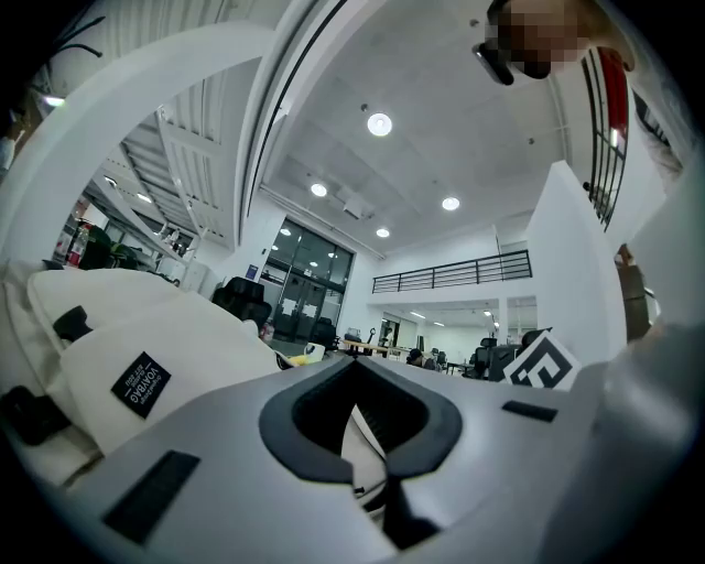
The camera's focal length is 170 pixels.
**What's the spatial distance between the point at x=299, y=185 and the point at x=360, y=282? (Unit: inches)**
About 187.8 in

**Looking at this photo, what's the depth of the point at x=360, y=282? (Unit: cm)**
About 726.8 cm

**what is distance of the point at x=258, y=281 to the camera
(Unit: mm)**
About 4972 mm

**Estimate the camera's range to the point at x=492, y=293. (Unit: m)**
About 3.754 m

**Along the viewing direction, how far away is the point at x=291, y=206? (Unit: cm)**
About 566.8 cm

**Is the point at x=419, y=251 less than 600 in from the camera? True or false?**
True

